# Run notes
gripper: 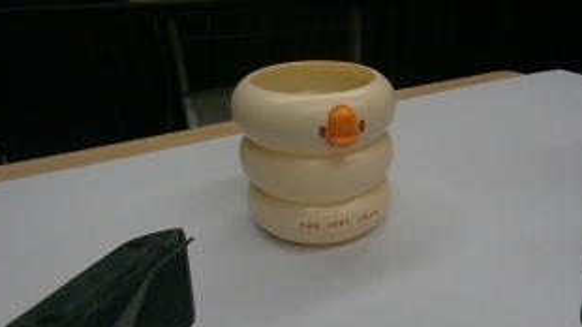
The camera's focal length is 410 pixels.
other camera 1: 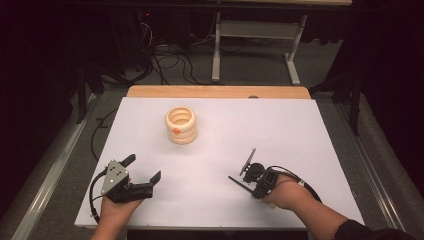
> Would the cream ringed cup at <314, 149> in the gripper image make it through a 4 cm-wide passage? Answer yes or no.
No.
